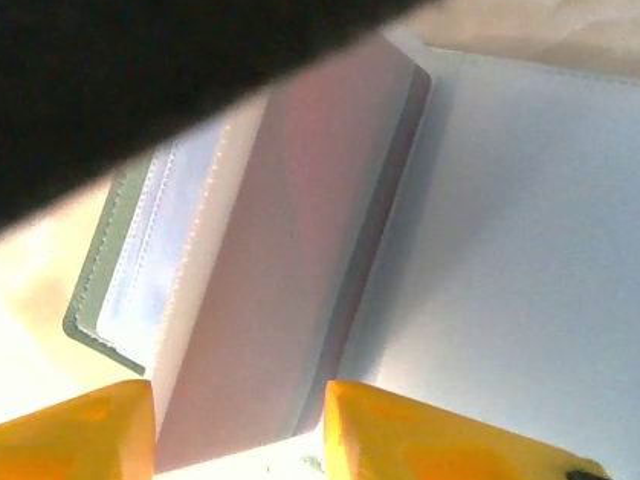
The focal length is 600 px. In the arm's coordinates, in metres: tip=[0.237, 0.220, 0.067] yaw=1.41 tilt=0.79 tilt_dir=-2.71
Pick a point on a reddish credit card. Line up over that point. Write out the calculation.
Reddish credit card: at (290, 254)
Going straight down, the gripper lands at: (349, 373)
Offset right in the picture ≈ 0.000 m
Offset up in the picture ≈ 0.026 m
Picture right, in the arm's axes = (cos(yaw), sin(yaw)) = (cos(1.41), sin(1.41)) = (0.160, 0.987)
Picture up, in the arm's axes = (-sin(yaw), cos(yaw)) = (-0.987, 0.160)
Move = offset right × picture right + offset up × picture up = 0.000 × (0.160, 0.987) + 0.026 × (-0.987, 0.160) = (-0.026, 0.004) m
Goal = tip + move = (0.237, 0.220) + (-0.026, 0.004) = (0.211, 0.224) m
Length of the move = √((-0.026)² + 0.004²) = 0.026 m
Lined up already (within 0.02 m)? 0.026 ≥ 0.02, so no
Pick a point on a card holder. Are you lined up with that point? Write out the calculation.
Card holder: at (558, 225)
Going straight down, the gripper lands at: (349, 373)
Offset right in the picture ≈ 0.046 m
Offset up in the picture ≈ 0.032 m
Picture right, in the arm's axes = (cos(yaw), sin(yaw)) = (cos(1.41), sin(1.41)) = (0.160, 0.987)
Picture up, in the arm's axes = (-sin(yaw), cos(yaw)) = (-0.987, 0.160)
Move = offset right × picture right + offset up × picture up = 0.046 × (0.160, 0.987) + 0.032 × (-0.987, 0.160) = (-0.024, 0.051) m
Goal = tip + move = (0.237, 0.220) + (-0.024, 0.051) = (0.213, 0.271) m
Length of the move = √((-0.024)² + 0.051²) = 0.056 m
Lined up (within 0.02 m)? 0.056 ≥ 0.02, so no
